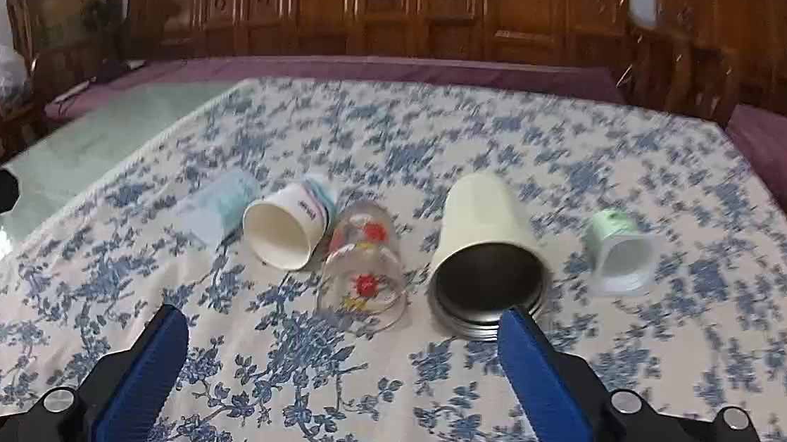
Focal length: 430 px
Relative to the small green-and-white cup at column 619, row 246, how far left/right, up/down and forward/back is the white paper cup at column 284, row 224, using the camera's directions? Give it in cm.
27.6 cm left, 1.6 cm up, 8.2 cm forward.
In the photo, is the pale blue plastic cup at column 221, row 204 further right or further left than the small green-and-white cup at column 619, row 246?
Left.
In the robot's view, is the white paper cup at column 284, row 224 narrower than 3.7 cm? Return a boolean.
False
